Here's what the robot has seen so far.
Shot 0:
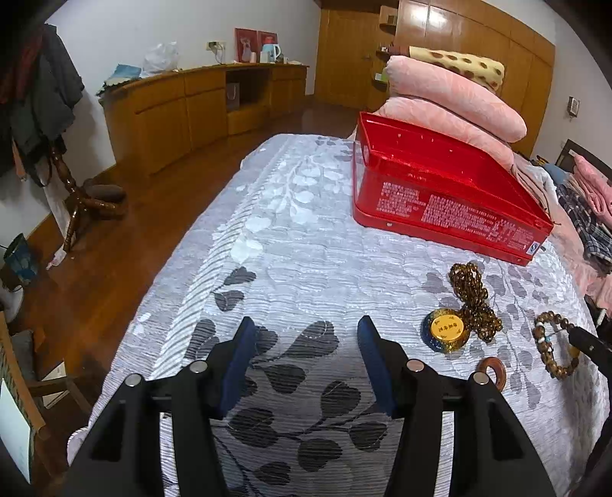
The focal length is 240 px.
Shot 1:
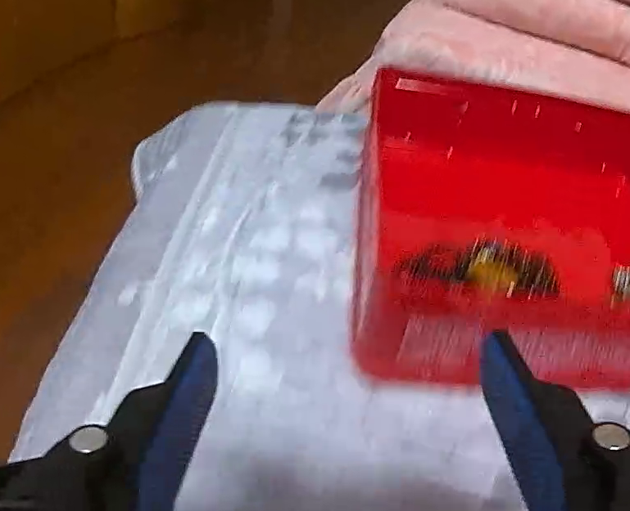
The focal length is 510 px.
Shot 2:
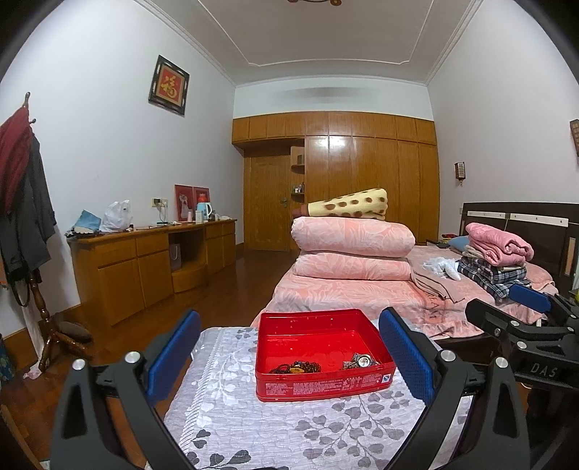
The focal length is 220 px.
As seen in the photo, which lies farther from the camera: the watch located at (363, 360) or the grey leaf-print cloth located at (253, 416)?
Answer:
The watch
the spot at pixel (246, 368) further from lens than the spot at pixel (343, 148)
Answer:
No
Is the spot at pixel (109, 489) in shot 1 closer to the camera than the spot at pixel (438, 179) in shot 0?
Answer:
Yes
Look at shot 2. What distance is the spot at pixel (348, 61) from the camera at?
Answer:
~2564 millimeters
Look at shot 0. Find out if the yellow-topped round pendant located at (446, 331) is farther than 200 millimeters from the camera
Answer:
No
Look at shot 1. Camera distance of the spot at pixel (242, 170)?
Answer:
~352 millimeters
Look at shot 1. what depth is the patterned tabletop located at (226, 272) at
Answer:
~279 millimeters
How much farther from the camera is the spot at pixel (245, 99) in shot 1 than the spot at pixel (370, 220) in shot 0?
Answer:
1263 millimeters
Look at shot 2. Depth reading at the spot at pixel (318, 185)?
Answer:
~3465 millimeters
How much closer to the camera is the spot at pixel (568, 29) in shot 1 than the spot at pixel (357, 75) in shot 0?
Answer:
1972 millimeters
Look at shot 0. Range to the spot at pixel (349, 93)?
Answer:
~3039 millimeters
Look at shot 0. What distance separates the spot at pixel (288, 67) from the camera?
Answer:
~1793 millimeters
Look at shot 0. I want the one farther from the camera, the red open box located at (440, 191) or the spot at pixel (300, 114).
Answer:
The spot at pixel (300, 114)
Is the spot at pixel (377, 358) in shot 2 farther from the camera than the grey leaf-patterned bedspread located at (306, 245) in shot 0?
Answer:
Yes
